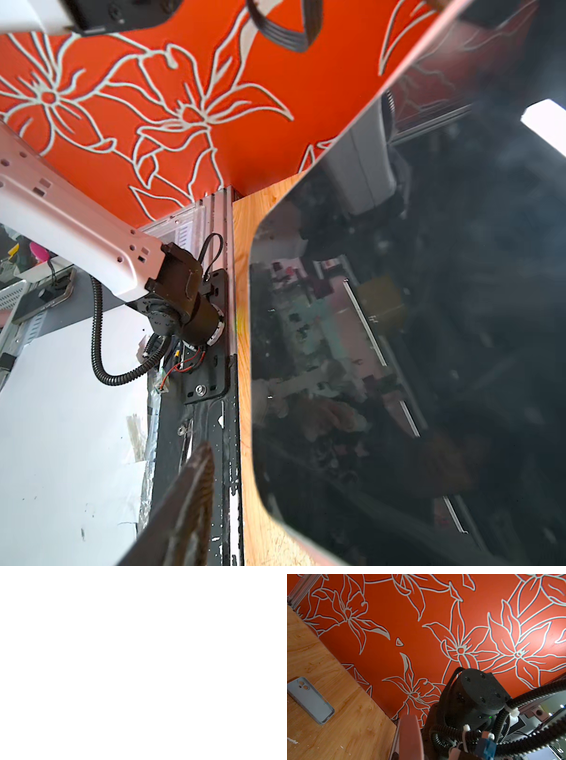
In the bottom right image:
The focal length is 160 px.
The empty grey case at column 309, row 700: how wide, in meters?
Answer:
0.075 meters
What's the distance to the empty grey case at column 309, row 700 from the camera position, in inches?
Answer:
19.3 inches
